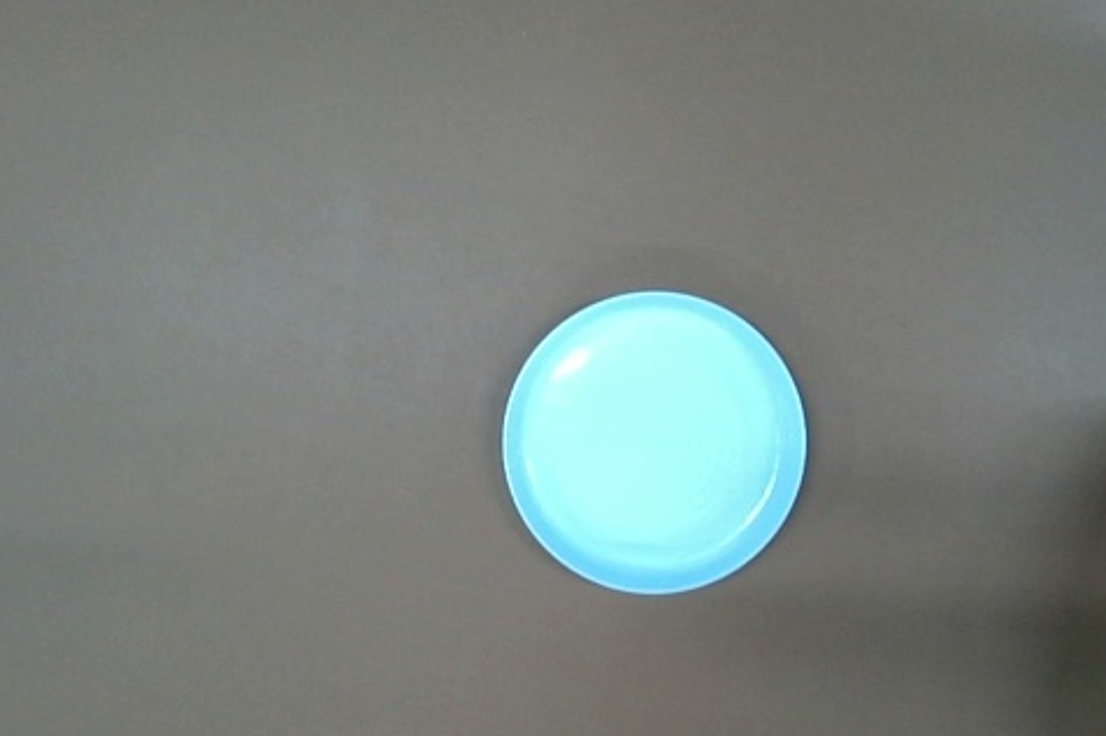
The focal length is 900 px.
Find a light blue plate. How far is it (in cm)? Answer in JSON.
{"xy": [656, 430], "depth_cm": 56.5}
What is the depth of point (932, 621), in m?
0.577
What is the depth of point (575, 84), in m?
0.552
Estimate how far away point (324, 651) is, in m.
0.591
